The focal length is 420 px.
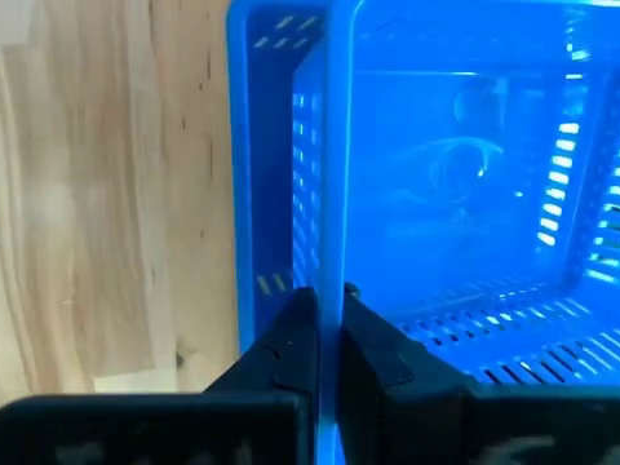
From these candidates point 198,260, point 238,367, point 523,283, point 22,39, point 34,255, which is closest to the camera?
point 238,367

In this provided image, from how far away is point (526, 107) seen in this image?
238 millimetres

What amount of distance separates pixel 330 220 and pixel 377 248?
154mm

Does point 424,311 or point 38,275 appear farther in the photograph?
point 424,311

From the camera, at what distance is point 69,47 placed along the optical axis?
0.175 meters

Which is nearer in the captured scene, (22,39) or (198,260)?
(22,39)

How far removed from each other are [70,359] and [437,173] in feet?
0.743

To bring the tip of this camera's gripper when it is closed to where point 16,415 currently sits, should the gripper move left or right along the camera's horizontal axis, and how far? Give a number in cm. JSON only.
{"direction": "left", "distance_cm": 2.7}

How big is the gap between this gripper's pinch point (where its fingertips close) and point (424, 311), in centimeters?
15.5

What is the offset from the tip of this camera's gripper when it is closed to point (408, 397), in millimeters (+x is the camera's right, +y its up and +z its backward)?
(11, -3, 52)

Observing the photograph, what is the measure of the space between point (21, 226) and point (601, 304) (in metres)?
0.318

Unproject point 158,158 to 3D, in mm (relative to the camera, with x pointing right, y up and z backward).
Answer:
(-77, 37, -207)

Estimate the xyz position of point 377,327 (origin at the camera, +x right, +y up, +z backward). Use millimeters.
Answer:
(13, -18, -82)

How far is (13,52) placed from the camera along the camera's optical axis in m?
0.168

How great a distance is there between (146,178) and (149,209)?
1.7cm

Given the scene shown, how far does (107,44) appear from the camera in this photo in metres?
0.181

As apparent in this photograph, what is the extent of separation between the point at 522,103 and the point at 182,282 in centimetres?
21.2

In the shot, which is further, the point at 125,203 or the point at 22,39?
the point at 125,203

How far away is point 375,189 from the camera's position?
8.66 inches

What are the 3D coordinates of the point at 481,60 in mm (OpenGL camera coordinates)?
(81, 82, -206)

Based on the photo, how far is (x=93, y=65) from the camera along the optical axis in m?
0.182

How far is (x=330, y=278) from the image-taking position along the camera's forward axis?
0.083m

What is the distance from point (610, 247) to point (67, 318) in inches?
12.09

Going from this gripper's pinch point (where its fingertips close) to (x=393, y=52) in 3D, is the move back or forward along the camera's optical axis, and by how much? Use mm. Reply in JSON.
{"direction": "forward", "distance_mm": 81}

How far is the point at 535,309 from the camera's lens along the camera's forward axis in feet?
0.840

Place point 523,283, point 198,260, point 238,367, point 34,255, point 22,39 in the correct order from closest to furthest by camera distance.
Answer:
point 238,367, point 22,39, point 34,255, point 198,260, point 523,283

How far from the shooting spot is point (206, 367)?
26.1 cm
